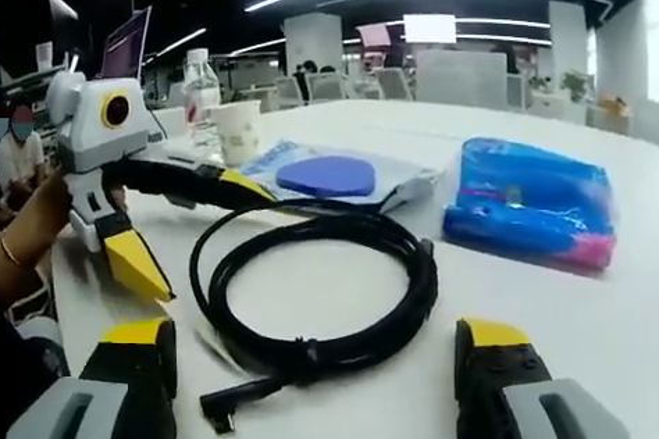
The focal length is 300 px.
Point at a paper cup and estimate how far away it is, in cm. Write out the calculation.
Position in the image: (242, 139)
Opposite edges: (219, 136), (262, 131)
Size in pixels = sqrt((262 - 219)**2 + (136 - 131)**2) = 43 px
Real size ~ 5.9 cm
Depth = focal length * real size / size in pixels = 300 * 5.9 / 43 = 41.2 cm
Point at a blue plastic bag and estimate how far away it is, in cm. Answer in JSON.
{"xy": [527, 217], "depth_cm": 15.8}
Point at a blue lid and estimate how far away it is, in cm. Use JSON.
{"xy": [326, 177], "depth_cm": 28.4}
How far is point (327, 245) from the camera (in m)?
0.200
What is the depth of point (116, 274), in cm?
13.9
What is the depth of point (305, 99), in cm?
329.7
